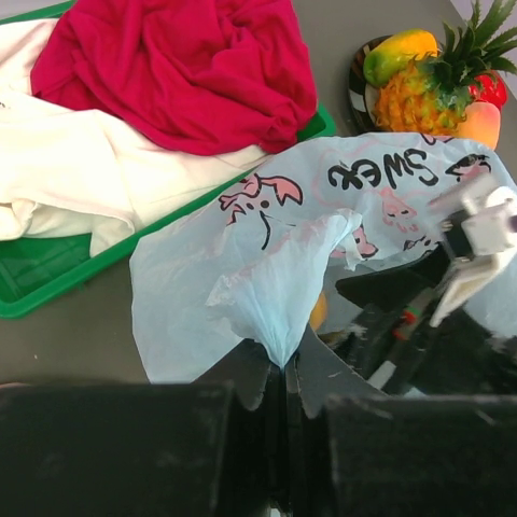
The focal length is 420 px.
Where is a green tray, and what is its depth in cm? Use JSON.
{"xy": [18, 275], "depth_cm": 37.8}
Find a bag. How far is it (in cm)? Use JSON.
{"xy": [267, 280], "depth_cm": 11.7}
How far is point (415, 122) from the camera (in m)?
0.480
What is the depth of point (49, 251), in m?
0.391
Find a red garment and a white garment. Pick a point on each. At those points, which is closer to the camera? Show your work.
Red garment: at (209, 78), depth ≈ 41.7 cm
White garment: at (25, 166), depth ≈ 37.5 cm
Depths: 37.5 < 41.7
Closer: white garment
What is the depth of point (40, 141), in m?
0.380
